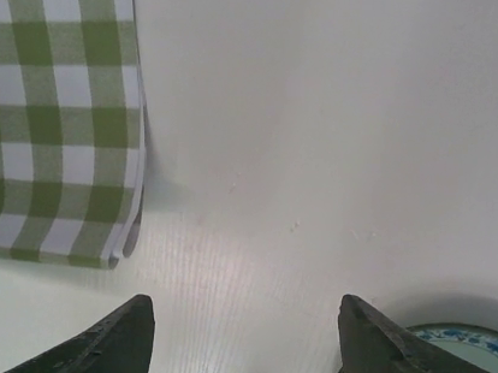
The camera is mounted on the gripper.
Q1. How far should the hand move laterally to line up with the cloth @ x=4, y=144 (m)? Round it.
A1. 0.17 metres to the left.

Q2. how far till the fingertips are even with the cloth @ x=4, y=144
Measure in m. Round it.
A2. 0.18 metres.

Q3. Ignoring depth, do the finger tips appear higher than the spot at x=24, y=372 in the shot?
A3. Yes.

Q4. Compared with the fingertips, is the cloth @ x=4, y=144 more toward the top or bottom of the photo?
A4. Top.

